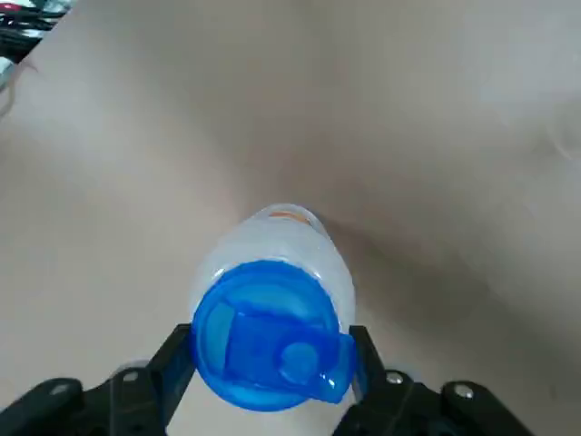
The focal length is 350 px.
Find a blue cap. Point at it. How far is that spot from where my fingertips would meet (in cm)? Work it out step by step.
Where the fingertips would meet: at (273, 337), depth ≈ 15.6 cm
Blue cap: at (270, 350), depth ≈ 13.6 cm
Forward = object depth - fingertip depth = 13.6 - 15.6 = -2.0 cm
Right of the fingertips ≈ 0.0 cm
Down from the fingertips ≈ -0.1 cm
Distance = √(forward² + right² + down²) = √((-2.0)² + 0.0² + (-0.1)²) = 2.0 cm
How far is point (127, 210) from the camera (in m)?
0.388
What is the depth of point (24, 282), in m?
0.397
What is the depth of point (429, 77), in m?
0.371
